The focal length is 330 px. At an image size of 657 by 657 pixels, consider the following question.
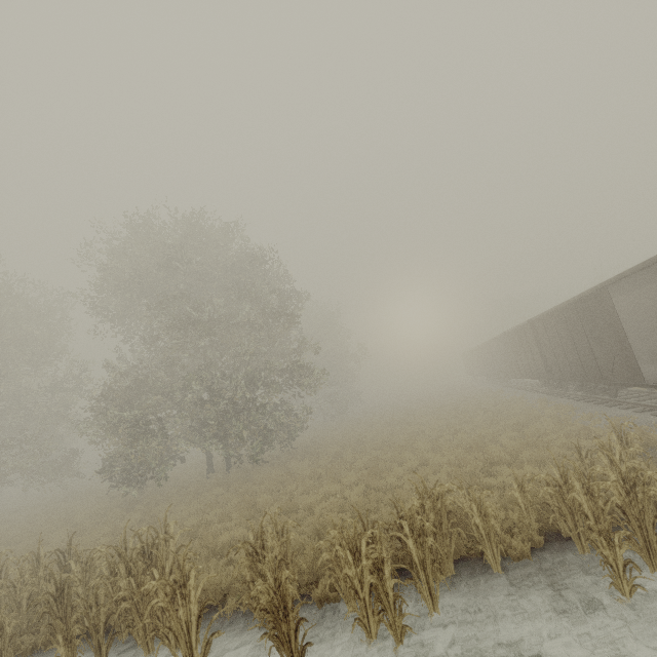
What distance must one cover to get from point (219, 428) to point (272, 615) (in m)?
12.9

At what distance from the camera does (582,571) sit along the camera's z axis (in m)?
5.77

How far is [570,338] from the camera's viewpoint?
15031mm

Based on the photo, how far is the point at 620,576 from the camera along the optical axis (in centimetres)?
496

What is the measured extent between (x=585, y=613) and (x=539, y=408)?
50.1 feet

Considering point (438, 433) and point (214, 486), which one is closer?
point (214, 486)

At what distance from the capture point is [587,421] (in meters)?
13.4

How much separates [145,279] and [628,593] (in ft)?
77.2

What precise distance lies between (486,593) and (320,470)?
32.0ft

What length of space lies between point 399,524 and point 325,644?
2.27m

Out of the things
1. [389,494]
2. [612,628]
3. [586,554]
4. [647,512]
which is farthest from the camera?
[389,494]

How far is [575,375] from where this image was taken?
15555mm

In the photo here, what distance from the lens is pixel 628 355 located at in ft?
36.6

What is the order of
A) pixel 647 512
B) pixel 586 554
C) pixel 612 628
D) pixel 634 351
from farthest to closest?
pixel 634 351 > pixel 586 554 > pixel 647 512 > pixel 612 628

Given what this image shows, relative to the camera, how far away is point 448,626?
5.29 m

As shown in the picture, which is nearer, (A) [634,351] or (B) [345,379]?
(A) [634,351]

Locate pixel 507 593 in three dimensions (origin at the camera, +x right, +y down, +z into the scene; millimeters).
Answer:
(3089, 4576, 5664)

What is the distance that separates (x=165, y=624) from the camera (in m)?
6.29

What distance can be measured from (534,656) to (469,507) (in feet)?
9.29

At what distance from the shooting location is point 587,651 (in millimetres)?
4414

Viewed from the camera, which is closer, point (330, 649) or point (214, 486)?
point (330, 649)

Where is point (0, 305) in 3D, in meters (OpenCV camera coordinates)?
(-21.50, -1.51, 21.53)

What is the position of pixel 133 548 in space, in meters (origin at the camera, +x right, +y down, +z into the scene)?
(-4.06, 4.59, 6.85)
